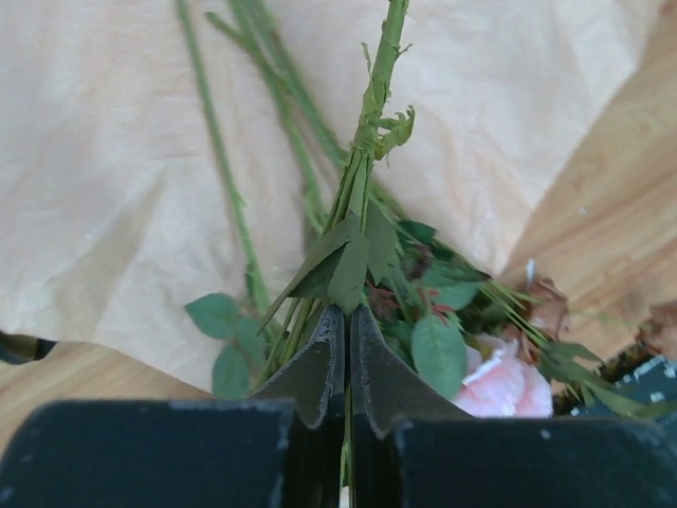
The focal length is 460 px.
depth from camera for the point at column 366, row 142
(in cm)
13.5 cm
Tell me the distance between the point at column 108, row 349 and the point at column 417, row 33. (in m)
0.313 m
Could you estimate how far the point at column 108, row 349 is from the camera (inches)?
13.0 in
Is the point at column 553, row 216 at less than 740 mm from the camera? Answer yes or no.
Yes
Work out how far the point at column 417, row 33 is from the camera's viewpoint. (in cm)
31.7 cm
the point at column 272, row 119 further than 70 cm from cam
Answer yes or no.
No
